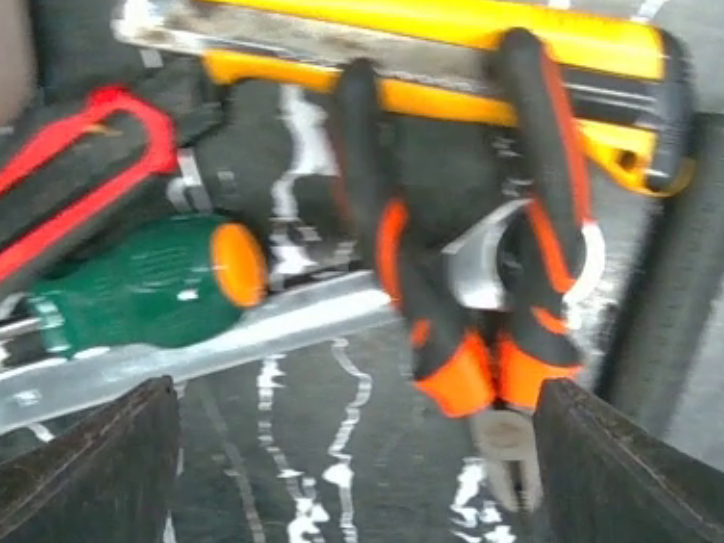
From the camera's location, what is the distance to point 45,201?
223mm

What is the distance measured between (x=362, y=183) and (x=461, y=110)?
0.031 metres

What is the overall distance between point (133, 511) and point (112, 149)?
0.125 metres

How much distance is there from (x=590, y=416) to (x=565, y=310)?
0.314 ft

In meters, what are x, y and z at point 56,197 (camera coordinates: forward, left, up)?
(0.223, 0.081, 0.020)

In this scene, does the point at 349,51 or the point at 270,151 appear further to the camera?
the point at 270,151

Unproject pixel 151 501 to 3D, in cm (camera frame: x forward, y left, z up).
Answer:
(12.6, 3.2, -3.5)

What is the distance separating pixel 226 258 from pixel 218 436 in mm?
70

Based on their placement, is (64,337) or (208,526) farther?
(208,526)

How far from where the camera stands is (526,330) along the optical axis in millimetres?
212

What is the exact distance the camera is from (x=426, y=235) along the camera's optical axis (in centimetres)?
23.0

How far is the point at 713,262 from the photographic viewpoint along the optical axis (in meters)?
0.223

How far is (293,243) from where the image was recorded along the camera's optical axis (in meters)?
0.235

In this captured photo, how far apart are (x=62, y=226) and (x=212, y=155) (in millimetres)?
44

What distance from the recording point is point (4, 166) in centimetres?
21.8

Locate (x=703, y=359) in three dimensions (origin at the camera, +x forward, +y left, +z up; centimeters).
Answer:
(23.3, -9.6, -2.5)

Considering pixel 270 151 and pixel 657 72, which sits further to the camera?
pixel 270 151

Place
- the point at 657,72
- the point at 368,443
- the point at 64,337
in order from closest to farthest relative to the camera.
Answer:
the point at 657,72 < the point at 64,337 < the point at 368,443

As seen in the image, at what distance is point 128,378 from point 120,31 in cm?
9.7

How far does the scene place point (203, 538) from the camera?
265 mm

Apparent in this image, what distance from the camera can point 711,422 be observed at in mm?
239

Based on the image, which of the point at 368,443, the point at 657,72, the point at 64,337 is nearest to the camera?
the point at 657,72

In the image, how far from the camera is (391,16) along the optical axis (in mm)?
198
